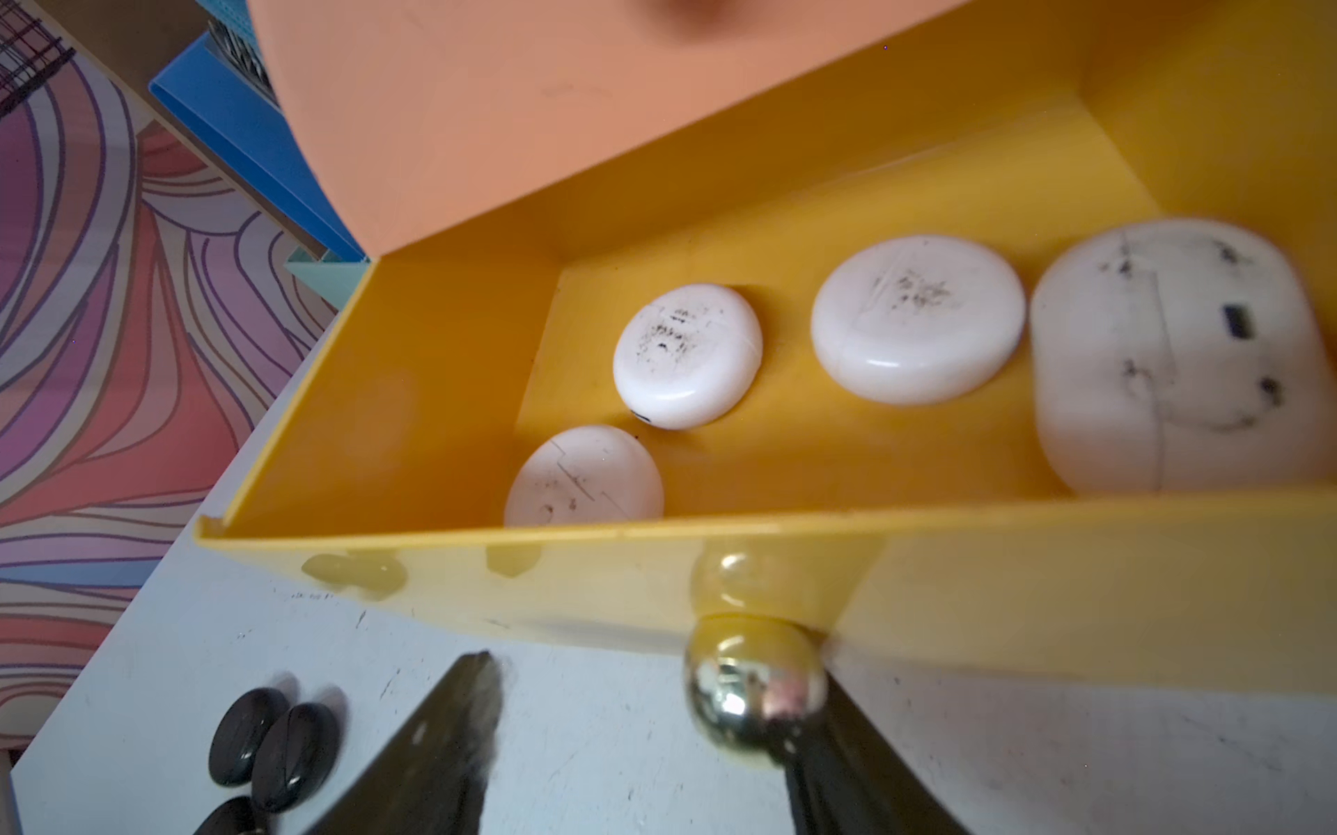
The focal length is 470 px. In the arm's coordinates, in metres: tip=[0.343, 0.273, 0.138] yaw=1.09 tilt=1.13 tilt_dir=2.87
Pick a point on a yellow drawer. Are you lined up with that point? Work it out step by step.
Yellow drawer: at (1033, 123)
Spot straight below the gripper: (771, 730)
Gap right in the picture ≈ 0.119 m
Gap up in the picture ≈ 0.132 m
Picture right, in the arm's axes = (cos(yaw), sin(yaw)) = (cos(1.09), sin(1.09)) = (0.462, 0.887)
Picture up, in the arm's axes = (-sin(yaw), cos(yaw)) = (-0.887, 0.462)
Move = gap right × picture right + gap up × picture up = 0.119 × (0.462, 0.887) + 0.132 × (-0.887, 0.462) = (-0.062, 0.167) m
Target = tip + move = (0.343, 0.273) + (-0.062, 0.167) = (0.281, 0.440) m
Length of the move = √((-0.062)² + 0.167²) = 0.178 m
Lined up (within 0.02 m)? 0.178 ≥ 0.02, so no
